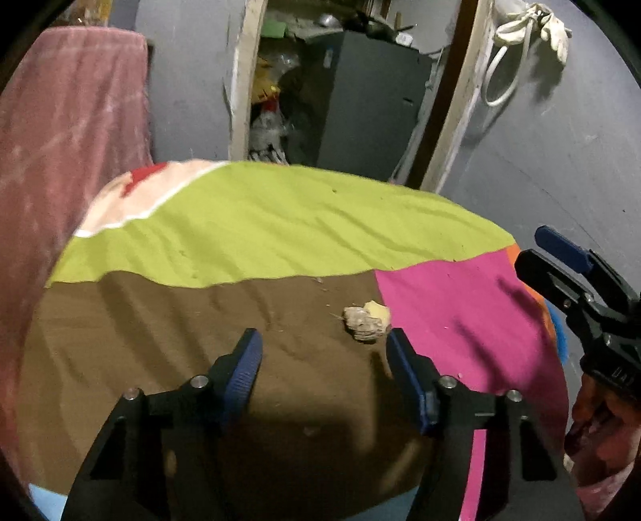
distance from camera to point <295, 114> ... 1.18 metres.
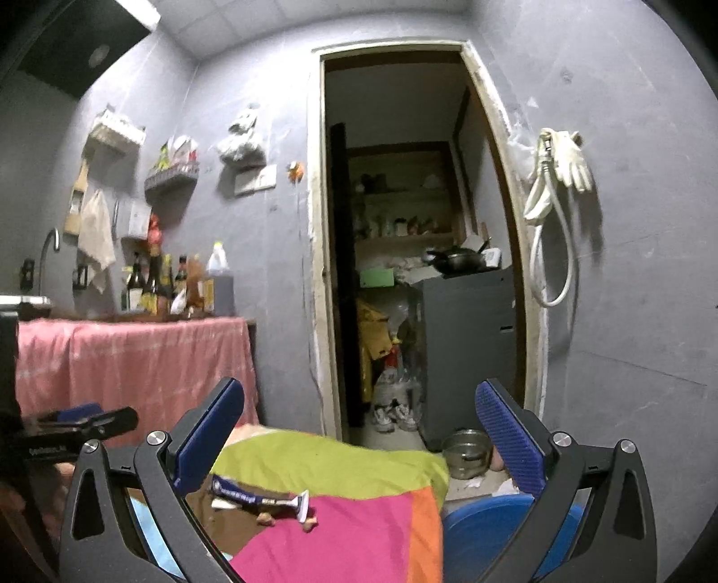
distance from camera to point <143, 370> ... 0.39 metres.
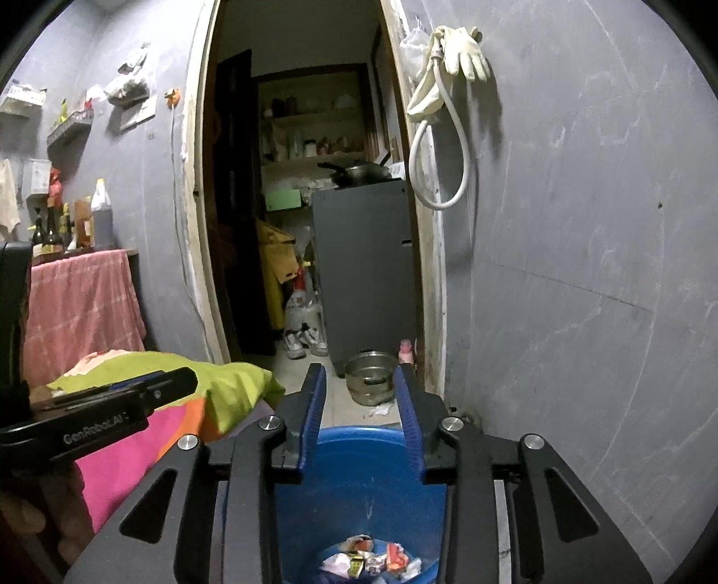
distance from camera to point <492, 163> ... 0.56 metres.
